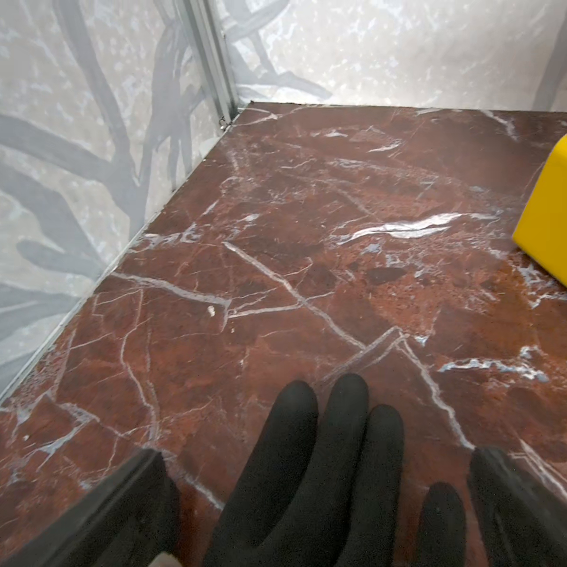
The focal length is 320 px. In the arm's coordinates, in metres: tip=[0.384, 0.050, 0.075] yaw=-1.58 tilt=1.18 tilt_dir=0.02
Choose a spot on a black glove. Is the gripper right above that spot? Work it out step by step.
Black glove: pixel (335, 444)
Where the gripper would land: (326, 494)
Offset right in the picture ≈ 0.005 m
Offset up in the picture ≈ 0.018 m
Picture right, in the arm's axes = (cos(yaw), sin(yaw)) = (cos(-1.58), sin(-1.58)) = (-0.009, -1.000)
Picture up, in the arm's axes = (-sin(yaw), cos(yaw)) = (1.000, -0.009)
Move = offset right * picture right + offset up * picture up = 0.005 * (-0.009, -1.000) + 0.018 * (1.000, -0.009) = (0.018, -0.005) m
New position = tip + move = (0.384, 0.050) + (0.018, -0.005) = (0.402, 0.045) m
Distance to move = sqrt(0.018^2 + (-0.005)^2) = 0.019 m
Lined up (within 0.02 m)? 0.019 < 0.02, so yes
